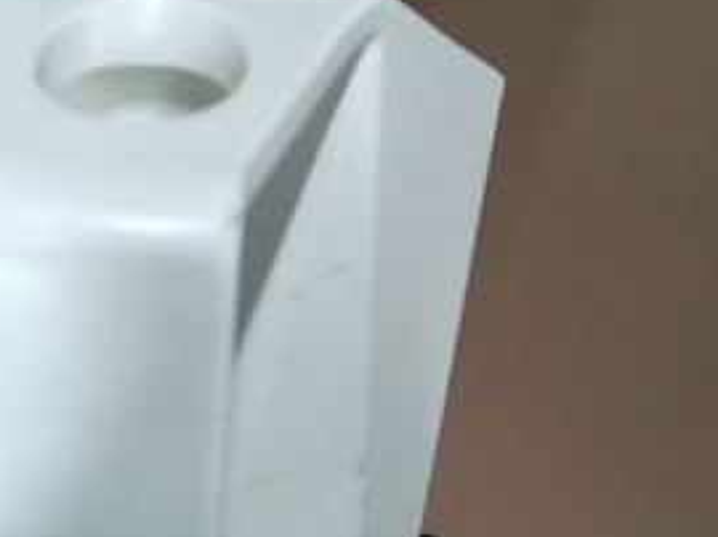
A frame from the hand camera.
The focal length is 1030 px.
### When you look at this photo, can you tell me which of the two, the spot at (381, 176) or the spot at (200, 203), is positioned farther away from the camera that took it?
spot at (381, 176)

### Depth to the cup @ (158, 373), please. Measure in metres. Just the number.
0.106

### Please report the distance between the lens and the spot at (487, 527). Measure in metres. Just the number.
0.591

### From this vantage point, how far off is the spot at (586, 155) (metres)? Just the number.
0.603

